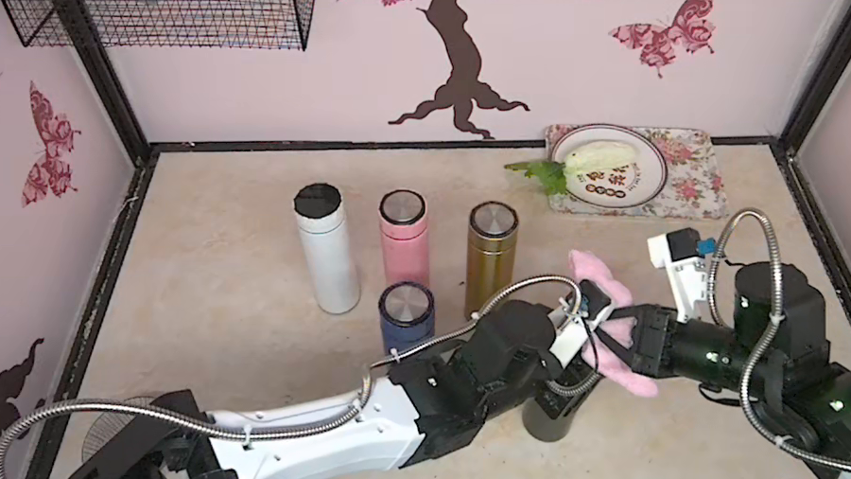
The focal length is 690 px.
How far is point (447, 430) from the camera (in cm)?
58.6
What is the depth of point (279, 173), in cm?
120.6
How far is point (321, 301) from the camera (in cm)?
101.2
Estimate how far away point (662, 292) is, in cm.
104.4
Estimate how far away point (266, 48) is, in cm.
89.6
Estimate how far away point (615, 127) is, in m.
1.250
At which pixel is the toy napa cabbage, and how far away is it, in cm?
(609, 169), 117.8 cm
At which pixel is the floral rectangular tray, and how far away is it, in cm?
(692, 187), 117.5 cm
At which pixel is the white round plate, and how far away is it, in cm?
(651, 160), 118.5 cm
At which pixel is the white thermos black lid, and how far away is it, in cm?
(319, 211), 84.8 cm
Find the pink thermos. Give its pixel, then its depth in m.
(403, 211), 0.862 m
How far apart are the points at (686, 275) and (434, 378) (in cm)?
27.0
